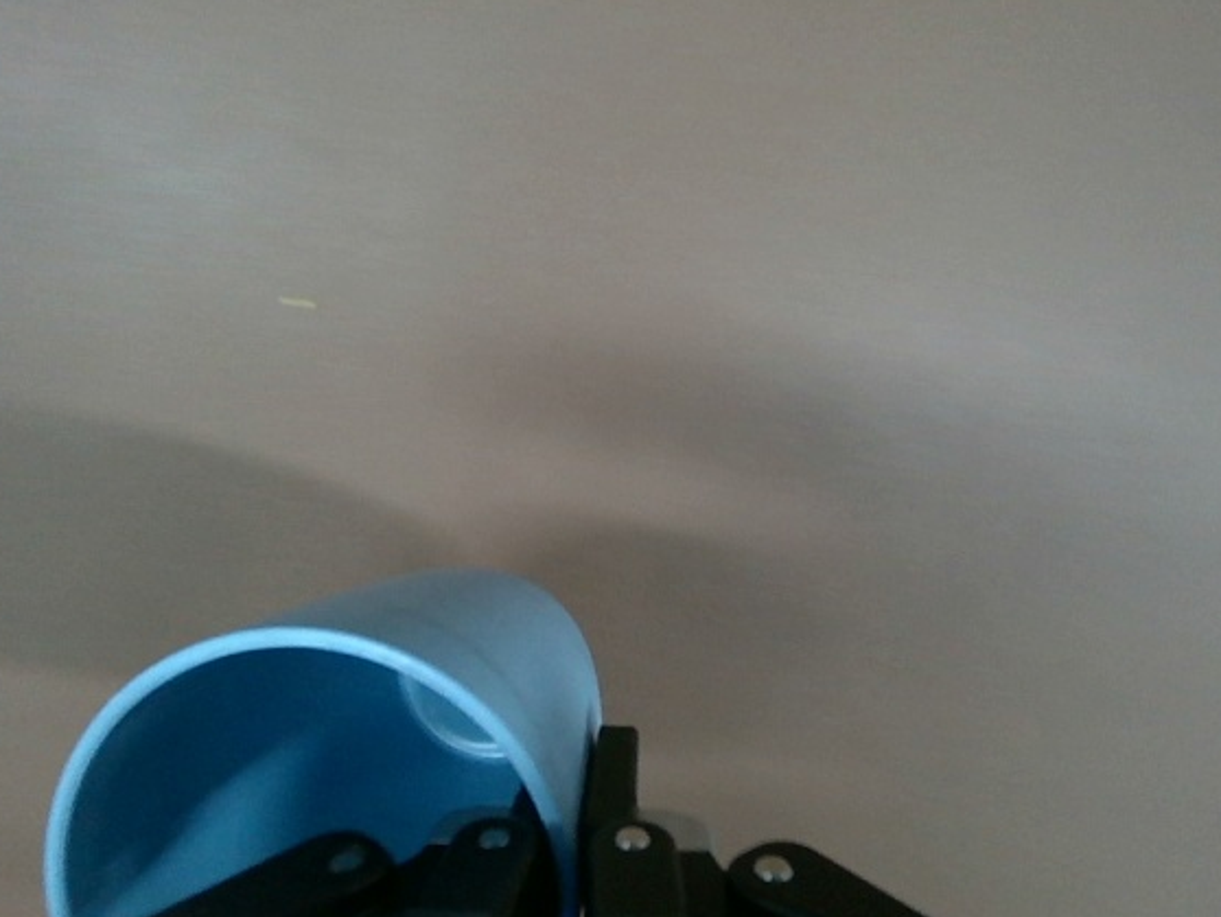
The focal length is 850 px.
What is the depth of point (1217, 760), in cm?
34.7
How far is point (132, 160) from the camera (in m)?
0.23
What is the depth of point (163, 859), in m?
0.14
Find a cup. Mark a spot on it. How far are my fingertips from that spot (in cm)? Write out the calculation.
Where the fingertips would meet: at (586, 809), depth ≈ 16.4 cm
Cup: at (303, 753), depth ≈ 17.9 cm
Ahead = object depth − fingertip depth = 17.9 − 16.4 = 1.5 cm
Right of the fingertips ≈ -6.1 cm
Down from the fingertips ≈ -0.6 cm
Total distance = √(ahead² + right² + down²) = √(1.5² + (-6.1)² + (-0.6)²) = 6.3 cm
